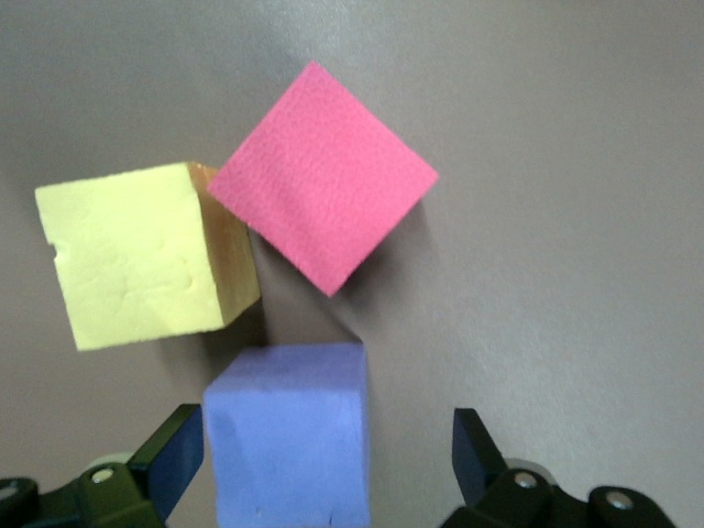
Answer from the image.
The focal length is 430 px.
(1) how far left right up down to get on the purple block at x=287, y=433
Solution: 1.6 centimetres left, 0.2 centimetres down
